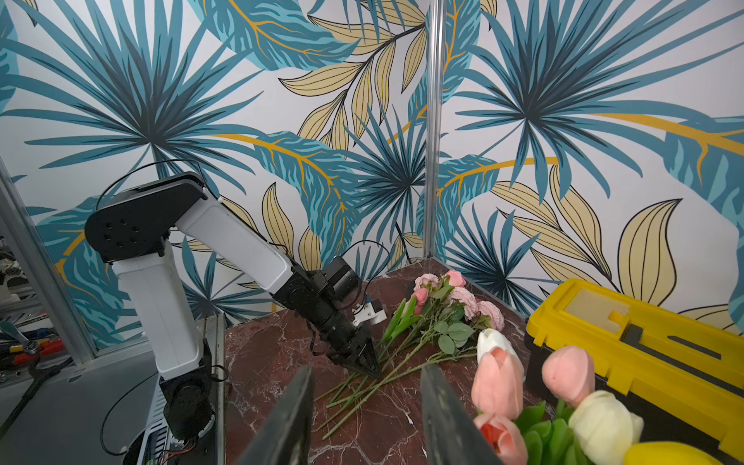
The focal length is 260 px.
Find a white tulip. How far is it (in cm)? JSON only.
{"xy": [492, 340], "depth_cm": 23.5}
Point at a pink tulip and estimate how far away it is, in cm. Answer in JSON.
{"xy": [569, 364], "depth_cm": 20.9}
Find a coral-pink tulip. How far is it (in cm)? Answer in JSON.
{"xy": [502, 434], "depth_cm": 15.3}
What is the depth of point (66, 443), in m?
0.469
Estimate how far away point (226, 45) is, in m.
0.571
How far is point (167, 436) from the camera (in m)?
0.467
